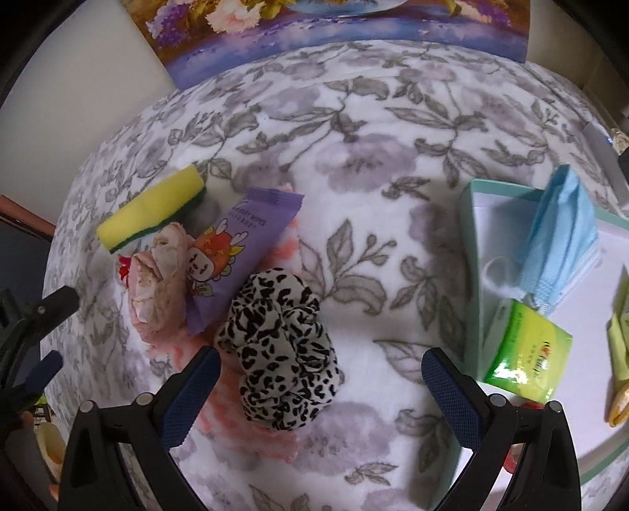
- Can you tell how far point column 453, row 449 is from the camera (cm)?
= 10.0
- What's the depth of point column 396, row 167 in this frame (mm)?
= 156
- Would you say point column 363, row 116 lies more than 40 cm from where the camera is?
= No.
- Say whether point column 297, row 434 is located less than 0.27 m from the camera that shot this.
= Yes.
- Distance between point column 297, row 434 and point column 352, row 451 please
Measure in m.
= 0.037
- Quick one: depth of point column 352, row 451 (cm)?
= 12.2
